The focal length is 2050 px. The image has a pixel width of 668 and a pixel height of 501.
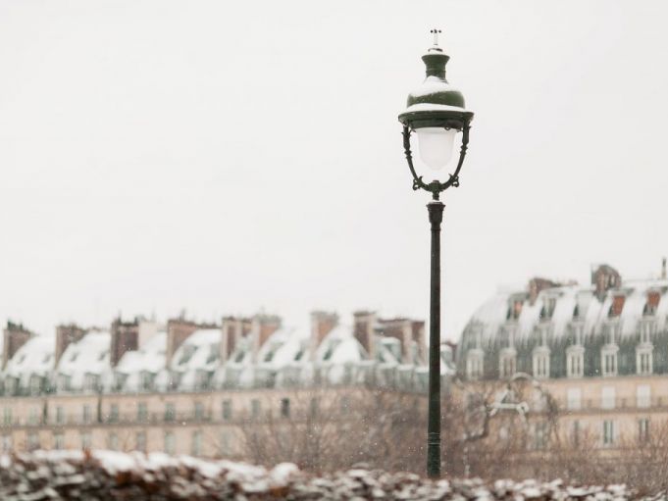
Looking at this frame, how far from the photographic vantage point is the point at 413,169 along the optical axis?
13667 mm

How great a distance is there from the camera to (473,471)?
243 feet

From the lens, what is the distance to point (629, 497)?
1282 centimetres

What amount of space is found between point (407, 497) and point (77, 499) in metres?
2.05

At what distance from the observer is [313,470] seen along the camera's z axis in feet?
34.0

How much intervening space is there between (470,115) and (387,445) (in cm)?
6410

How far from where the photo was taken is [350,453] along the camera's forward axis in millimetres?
76068

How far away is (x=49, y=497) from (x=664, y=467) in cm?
6204

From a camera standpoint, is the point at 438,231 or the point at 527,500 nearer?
the point at 527,500

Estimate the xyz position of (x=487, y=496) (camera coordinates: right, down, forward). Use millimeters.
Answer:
(789, 1269, 10591)

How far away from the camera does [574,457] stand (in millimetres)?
76742

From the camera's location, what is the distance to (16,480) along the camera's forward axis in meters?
8.45

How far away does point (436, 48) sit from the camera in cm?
1385

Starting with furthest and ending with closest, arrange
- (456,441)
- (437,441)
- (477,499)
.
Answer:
(456,441) > (437,441) > (477,499)

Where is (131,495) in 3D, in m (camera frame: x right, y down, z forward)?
(-0.84, 1.02, 8.53)

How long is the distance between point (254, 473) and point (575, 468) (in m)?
65.7

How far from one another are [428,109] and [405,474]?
3547 mm

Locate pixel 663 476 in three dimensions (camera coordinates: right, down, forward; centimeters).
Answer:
(1077, 741, 6719)

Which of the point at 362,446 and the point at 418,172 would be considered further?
the point at 362,446

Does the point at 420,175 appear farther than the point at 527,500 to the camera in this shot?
Yes

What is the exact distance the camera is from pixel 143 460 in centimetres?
869

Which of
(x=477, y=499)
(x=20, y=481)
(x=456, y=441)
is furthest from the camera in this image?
(x=456, y=441)

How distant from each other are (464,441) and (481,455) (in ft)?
3.08
